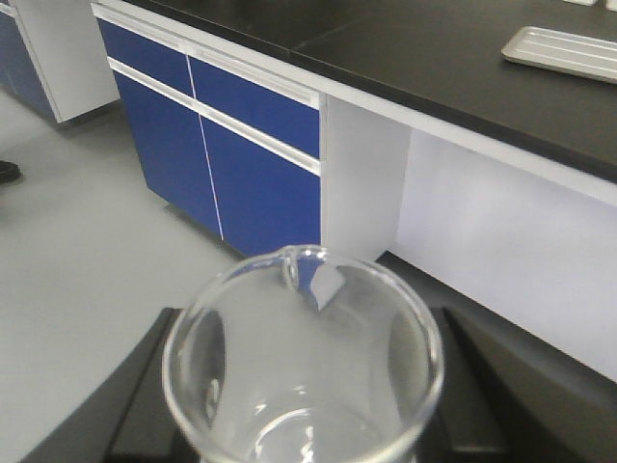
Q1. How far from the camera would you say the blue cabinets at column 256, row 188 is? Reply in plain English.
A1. It's roughly 1171 millimeters from the lens.

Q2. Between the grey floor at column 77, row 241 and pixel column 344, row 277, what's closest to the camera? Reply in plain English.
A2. Pixel column 344, row 277.

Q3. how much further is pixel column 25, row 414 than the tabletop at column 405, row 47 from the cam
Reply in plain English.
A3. Pixel column 25, row 414 is 290 millimeters farther back.

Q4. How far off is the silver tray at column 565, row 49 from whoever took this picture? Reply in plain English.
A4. Maybe 790 millimeters.

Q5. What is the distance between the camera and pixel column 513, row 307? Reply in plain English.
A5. Approximately 1253 millimeters.

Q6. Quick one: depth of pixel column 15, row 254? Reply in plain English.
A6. Approximately 1548 millimeters.

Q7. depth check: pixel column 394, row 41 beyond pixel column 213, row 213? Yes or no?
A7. No

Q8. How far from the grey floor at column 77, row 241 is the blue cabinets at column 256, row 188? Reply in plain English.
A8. approx 764 millimeters

